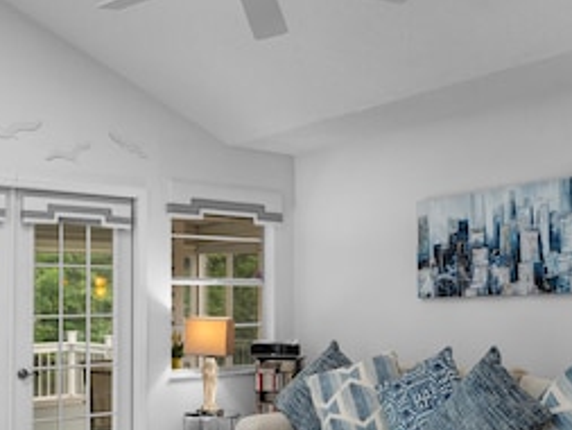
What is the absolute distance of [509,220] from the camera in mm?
4386

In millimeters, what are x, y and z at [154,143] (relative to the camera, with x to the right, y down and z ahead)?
(-856, -460, 5524)

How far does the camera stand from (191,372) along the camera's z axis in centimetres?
556

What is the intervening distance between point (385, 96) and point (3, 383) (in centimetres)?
279

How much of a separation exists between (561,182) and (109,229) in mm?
2871

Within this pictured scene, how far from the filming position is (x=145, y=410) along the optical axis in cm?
531

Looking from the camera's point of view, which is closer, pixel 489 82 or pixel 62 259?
pixel 489 82

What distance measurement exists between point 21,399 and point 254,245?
1954 mm

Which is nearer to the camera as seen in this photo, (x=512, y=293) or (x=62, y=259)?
(x=512, y=293)

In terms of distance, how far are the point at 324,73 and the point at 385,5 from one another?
30.5 inches

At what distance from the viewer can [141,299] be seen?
538cm

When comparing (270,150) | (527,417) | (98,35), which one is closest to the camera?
(527,417)

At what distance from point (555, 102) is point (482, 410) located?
1692 mm

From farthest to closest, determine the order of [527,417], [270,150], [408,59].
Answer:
[270,150] → [408,59] → [527,417]

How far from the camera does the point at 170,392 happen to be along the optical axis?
5441 mm

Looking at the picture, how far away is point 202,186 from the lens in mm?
5670

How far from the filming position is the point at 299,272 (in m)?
6.04

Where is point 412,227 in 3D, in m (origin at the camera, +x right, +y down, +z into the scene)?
(0.79, 0.08, 5.05)

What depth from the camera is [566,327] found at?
4097 mm

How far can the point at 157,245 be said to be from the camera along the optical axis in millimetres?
5461

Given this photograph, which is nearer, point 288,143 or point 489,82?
point 489,82

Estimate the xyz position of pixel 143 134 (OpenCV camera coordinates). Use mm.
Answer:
(-922, -515, 5485)

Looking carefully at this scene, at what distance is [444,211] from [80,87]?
2399 mm
